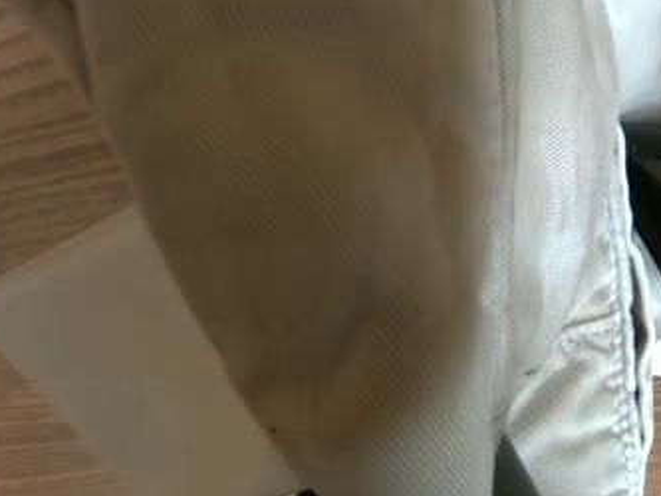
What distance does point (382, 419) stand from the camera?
0.227ft

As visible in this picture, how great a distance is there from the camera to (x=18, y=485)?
30.9cm

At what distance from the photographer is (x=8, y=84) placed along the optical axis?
24.3 centimetres

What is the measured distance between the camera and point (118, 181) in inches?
10.10

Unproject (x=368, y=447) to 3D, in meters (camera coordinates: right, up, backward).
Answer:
(0.004, -0.021, -0.069)

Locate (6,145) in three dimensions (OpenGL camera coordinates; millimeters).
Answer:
(-117, 38, -252)

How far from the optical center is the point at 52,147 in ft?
0.826

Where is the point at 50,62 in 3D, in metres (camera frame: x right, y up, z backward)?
(-0.098, 0.066, -0.240)

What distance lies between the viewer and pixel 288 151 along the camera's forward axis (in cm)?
7.7

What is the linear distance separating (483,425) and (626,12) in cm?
22.1

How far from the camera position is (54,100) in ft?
0.805

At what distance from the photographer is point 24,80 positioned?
0.797ft

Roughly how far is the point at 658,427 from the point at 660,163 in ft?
0.517

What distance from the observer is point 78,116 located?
248 millimetres

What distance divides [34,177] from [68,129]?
0.023 metres
